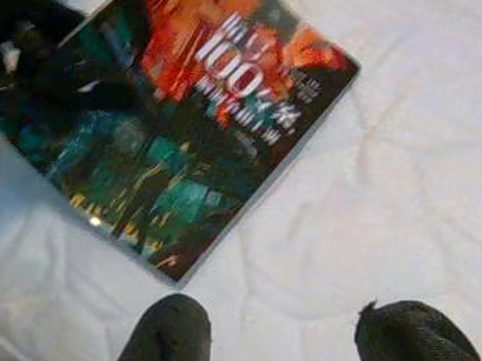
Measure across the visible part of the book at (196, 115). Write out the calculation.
True span ≈ 13.5 cm
Edge pixels: (95, 11), (265, 186)
Span in the image = sqrt((265 - 95)^2 + (186 - 11)^2) = 244 px
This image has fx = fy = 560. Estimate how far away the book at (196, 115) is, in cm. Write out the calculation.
Distance = focal length * true span / span in the image = 560 * 13.5 / 244 = 31.0 cm
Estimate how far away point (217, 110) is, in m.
0.337
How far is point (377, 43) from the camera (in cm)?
37.2
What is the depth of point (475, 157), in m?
0.328
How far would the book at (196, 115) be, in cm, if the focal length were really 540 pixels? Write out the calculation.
Distance = focal length * true span / span in the image = 540 * 13.5 / 244 = 29.9 cm
